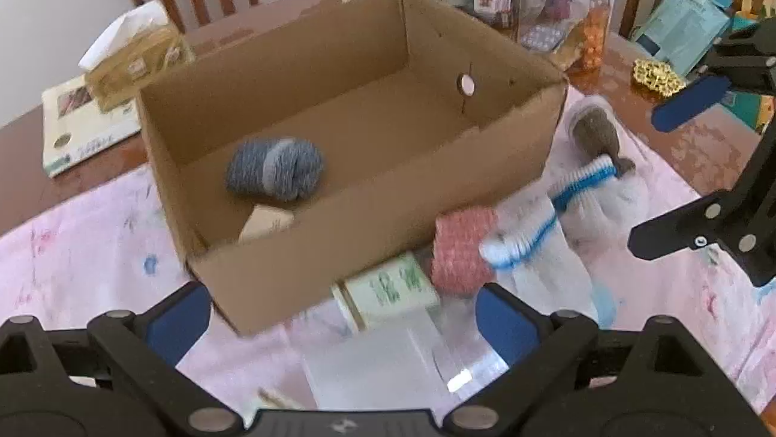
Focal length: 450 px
Input: In a horizontally mirrored copy of this shot, the book seen at (77, 131) sits on which side of the grey-blue sock seen at (283, 169), right or left?
Output: right
Input: If the camera image is displayed rotated a half-turn, which side, right or left, would the grey-blue sock seen at (283, 169) be on relative to the book seen at (77, 131)?
Output: left
